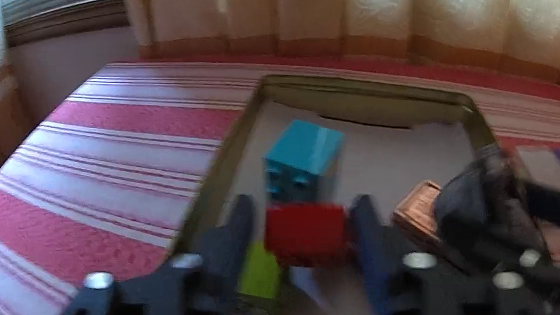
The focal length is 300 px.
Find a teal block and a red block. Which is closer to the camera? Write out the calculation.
Teal block: at (301, 164), depth ≈ 14.8 cm
Red block: at (301, 234), depth ≈ 10.4 cm
Compare the depths: 10.4 < 14.8
Answer: red block
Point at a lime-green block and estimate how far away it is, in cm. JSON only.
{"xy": [260, 278], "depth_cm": 13.2}
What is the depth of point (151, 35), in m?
0.418
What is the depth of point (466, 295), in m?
0.064
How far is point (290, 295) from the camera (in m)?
0.151
